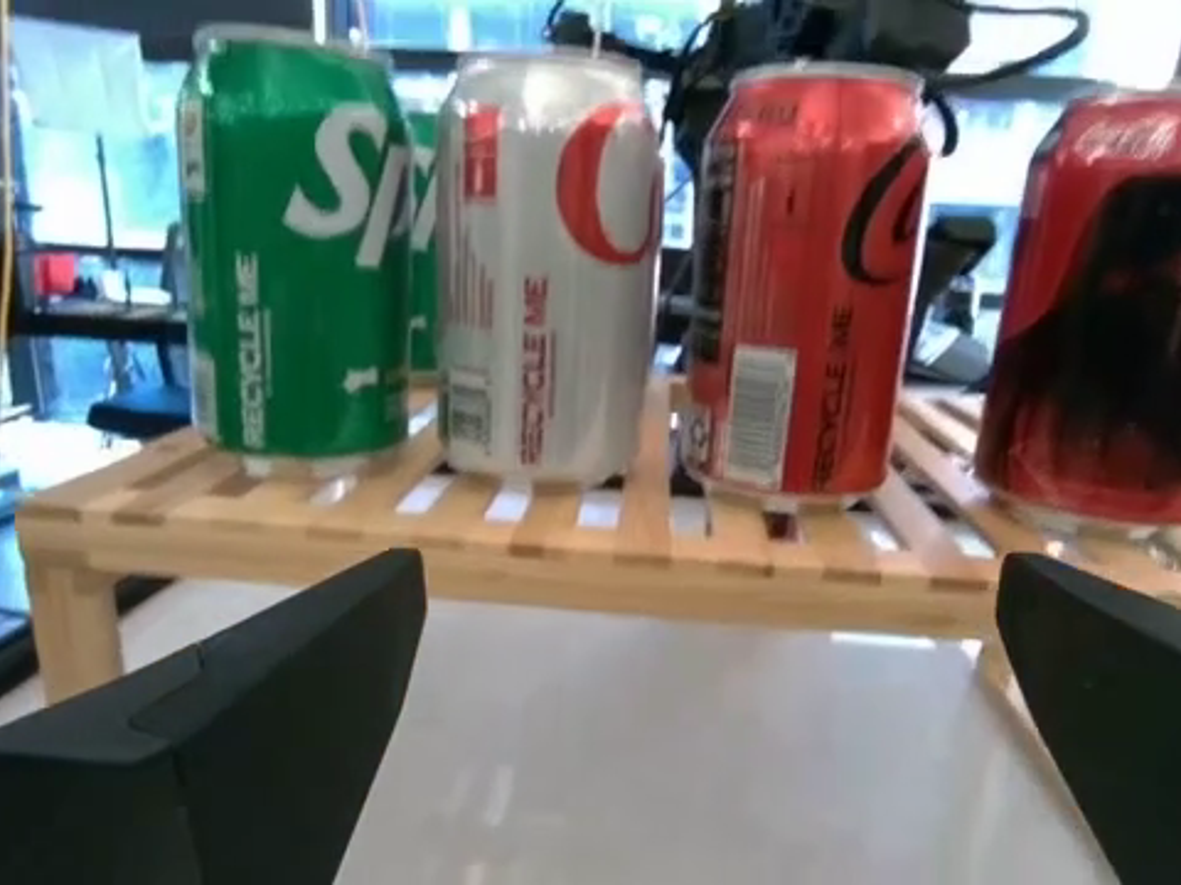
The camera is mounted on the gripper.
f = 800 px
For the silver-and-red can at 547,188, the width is 6.3 cm.
